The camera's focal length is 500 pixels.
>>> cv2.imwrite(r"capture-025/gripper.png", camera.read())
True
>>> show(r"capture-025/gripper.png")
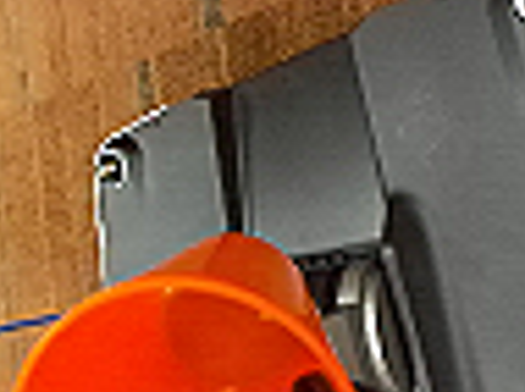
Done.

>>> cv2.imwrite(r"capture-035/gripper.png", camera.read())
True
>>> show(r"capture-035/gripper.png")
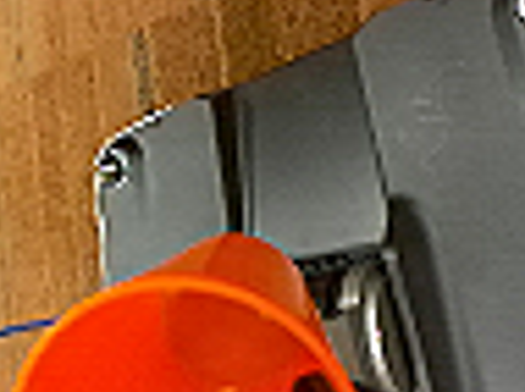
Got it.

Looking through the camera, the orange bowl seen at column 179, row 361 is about 0.16 m away.
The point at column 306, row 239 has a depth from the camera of 0.55 m.
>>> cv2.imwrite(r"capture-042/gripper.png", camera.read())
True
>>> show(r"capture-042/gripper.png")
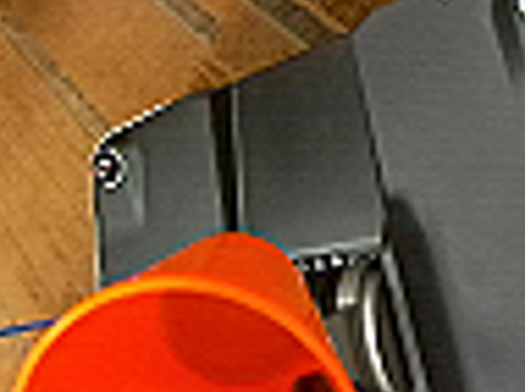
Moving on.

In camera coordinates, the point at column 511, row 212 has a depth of 0.41 m.
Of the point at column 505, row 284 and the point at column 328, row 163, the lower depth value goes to the point at column 505, row 284.
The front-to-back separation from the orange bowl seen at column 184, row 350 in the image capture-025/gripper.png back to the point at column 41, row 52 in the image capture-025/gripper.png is 1.00 m.
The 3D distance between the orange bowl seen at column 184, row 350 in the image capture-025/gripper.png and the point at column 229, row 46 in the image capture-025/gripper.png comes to 0.81 m.
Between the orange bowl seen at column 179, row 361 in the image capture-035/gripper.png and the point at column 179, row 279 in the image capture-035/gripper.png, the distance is 0.05 m.
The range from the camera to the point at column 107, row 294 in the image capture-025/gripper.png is 0.12 m.
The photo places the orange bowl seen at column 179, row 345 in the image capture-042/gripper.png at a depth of 0.17 m.
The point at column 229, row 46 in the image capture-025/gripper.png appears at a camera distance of 0.90 m.
